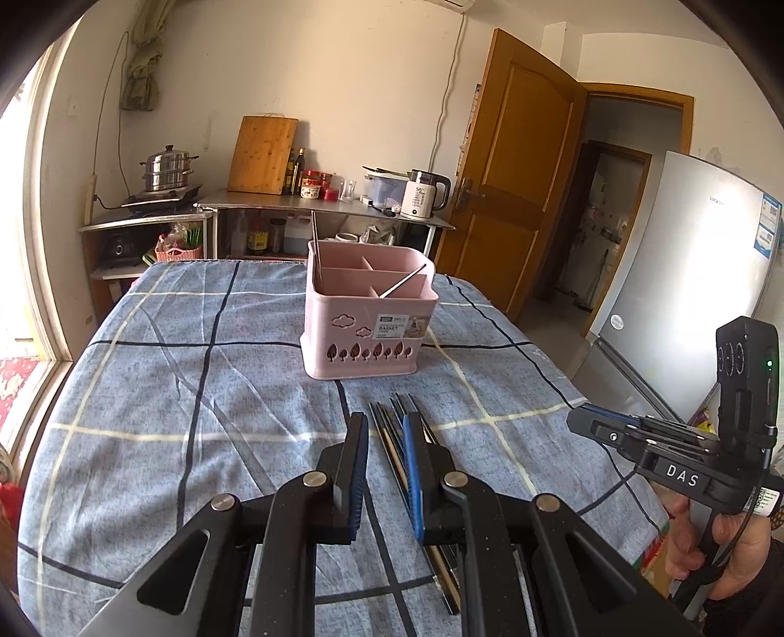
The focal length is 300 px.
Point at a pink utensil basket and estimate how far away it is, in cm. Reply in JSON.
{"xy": [368, 313], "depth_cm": 32.8}
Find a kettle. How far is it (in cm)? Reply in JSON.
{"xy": [424, 193], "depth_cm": 125.9}
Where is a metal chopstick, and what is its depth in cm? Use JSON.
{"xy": [316, 248], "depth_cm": 29.9}
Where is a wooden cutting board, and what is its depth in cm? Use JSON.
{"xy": [262, 154], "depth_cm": 125.5}
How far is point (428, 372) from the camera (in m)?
0.41
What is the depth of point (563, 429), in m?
0.36
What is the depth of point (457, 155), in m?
1.60
